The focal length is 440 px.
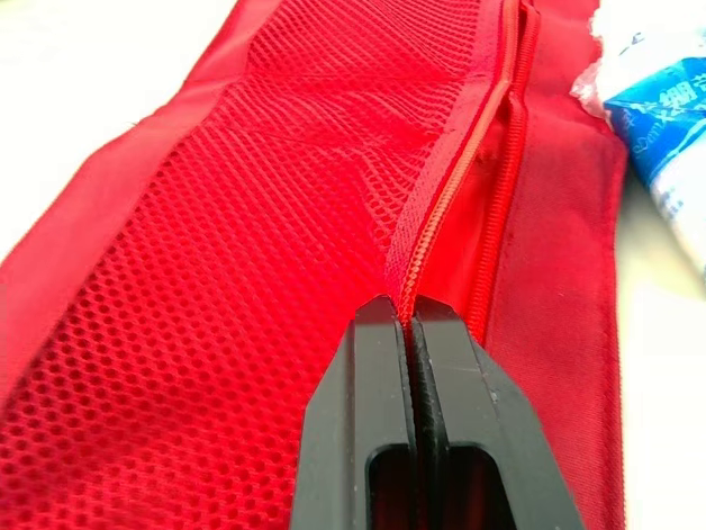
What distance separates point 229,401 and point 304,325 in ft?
0.082

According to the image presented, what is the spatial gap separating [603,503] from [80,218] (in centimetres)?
16.6

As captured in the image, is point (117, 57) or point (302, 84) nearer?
point (302, 84)

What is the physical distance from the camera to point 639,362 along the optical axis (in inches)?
4.35

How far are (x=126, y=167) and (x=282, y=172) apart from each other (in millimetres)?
58

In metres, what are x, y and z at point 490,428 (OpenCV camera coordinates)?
(0.018, 0.022, 0.059)

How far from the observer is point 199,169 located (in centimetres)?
14.8

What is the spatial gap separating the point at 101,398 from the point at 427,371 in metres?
0.087

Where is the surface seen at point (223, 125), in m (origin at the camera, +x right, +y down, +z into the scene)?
(-0.046, -0.050, 0.157)

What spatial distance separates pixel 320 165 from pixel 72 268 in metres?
0.081

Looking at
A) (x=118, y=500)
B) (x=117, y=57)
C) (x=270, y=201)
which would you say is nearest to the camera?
(x=118, y=500)

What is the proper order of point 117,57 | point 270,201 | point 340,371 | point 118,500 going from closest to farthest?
1. point 340,371
2. point 118,500
3. point 270,201
4. point 117,57

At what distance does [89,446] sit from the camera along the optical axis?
0.104 m

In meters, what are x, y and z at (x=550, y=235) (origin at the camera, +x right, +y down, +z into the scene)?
(0.057, -0.008, 0.127)

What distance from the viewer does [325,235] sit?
0.126 m

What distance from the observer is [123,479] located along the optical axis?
9.8 cm

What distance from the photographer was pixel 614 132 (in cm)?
14.8

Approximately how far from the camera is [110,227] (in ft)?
0.455

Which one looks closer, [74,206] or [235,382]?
[235,382]

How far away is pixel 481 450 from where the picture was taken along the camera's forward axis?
56 mm

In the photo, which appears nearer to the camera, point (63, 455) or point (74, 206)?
point (63, 455)

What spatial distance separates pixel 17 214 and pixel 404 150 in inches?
6.23

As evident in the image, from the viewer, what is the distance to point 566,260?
0.406 ft
